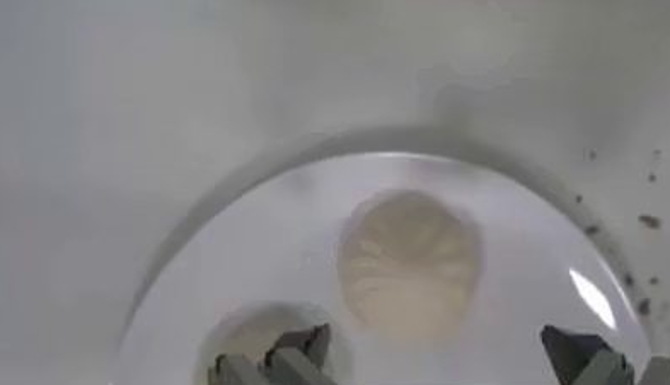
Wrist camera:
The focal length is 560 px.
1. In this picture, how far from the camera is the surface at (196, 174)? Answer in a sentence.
The camera sees the surface at (196, 174) at a depth of 36.0 cm.
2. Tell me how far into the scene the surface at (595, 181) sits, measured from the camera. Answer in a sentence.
Relative to the camera, the surface at (595, 181) sits at a depth of 35.4 cm.
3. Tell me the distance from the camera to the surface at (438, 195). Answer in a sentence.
The camera sees the surface at (438, 195) at a depth of 33.6 cm.
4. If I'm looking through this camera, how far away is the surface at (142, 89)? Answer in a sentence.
Looking through the camera, the surface at (142, 89) is about 36.8 cm away.
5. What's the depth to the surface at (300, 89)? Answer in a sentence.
The distance from the camera to the surface at (300, 89) is 36.7 cm.
